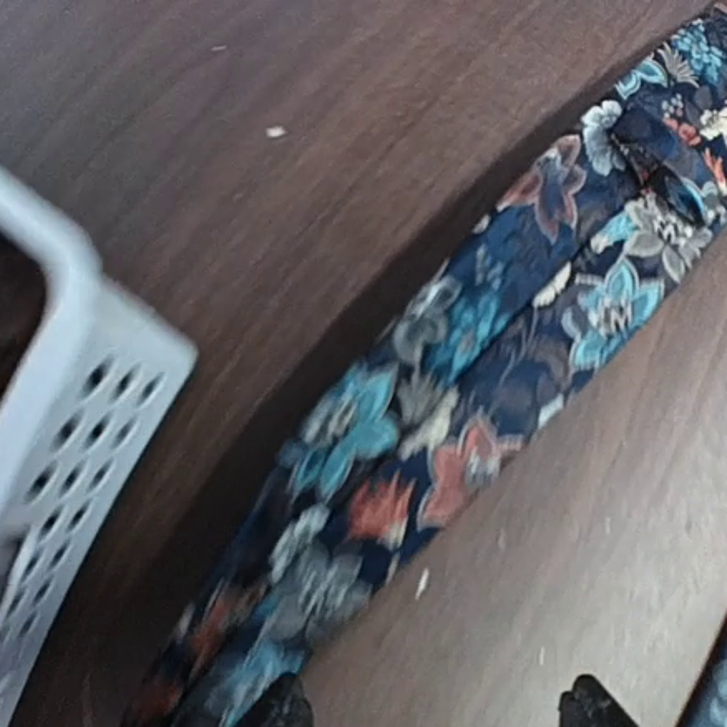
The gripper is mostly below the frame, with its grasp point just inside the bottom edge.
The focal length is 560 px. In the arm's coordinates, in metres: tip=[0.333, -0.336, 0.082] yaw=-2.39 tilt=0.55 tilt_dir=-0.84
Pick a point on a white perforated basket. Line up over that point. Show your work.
White perforated basket: pixel (52, 517)
Where the gripper would land: (432, 617)
Offset right in the image ≈ -0.102 m
Offset up in the image ≈ 0.030 m
Image right, in the arm's axes = (cos(yaw), sin(yaw)) = (cos(-2.39), sin(-2.39)) = (-0.731, -0.683)
Image up, in the arm's axes = (-sin(yaw), cos(yaw)) = (0.683, -0.731)
Move = offset right · image right + offset up · image up = -0.102 · (-0.731, -0.683) + 0.030 · (0.683, -0.731) = (0.095, 0.048) m
New position = tip + move = (0.333, -0.336) + (0.095, 0.048) = (0.428, -0.288) m
Length of the move = √(0.095² + 0.048²) = 0.106 m
Lined up before moving (within 0.02 m)? 0.106 ≥ 0.02, so no
